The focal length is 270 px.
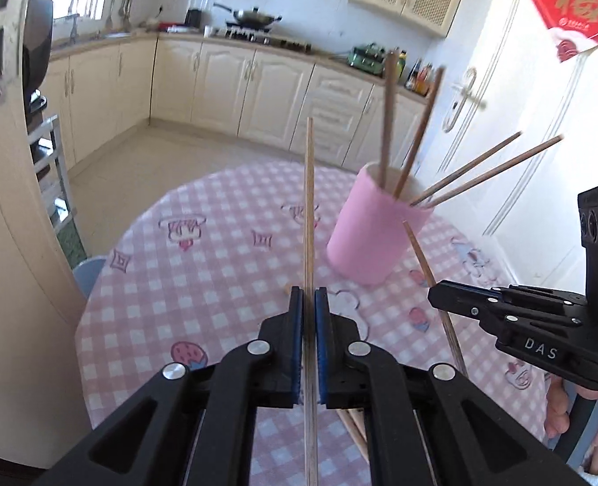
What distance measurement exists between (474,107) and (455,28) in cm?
130.8

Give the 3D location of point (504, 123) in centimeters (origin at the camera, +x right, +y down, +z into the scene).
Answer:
(52.9, -30.2, 50.6)

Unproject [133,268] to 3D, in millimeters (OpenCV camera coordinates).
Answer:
(-156, 26, 223)

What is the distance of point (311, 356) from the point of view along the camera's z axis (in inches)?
4.46

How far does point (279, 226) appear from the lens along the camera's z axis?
322mm

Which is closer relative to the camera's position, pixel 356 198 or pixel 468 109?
pixel 356 198

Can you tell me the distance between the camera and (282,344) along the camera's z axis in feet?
0.27

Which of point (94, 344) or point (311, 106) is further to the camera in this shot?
point (311, 106)

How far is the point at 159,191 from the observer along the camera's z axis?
134.0 cm

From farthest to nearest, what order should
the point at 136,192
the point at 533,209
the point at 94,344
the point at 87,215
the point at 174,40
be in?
the point at 174,40, the point at 136,192, the point at 87,215, the point at 533,209, the point at 94,344

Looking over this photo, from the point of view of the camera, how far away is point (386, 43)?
1660 millimetres

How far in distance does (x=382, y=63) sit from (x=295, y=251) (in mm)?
1831

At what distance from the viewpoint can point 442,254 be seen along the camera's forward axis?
1.209 feet

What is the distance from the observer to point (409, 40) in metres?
1.59

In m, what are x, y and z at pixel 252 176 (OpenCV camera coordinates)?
(-0.067, -0.095, 0.383)

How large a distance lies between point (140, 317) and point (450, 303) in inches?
9.33

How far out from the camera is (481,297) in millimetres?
146

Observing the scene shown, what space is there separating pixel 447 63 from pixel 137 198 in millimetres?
2057

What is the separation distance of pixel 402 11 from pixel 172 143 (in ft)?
6.25

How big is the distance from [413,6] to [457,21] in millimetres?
327

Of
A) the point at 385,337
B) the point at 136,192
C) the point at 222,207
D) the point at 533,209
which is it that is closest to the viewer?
the point at 385,337

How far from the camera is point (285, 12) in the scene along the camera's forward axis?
62.78 inches
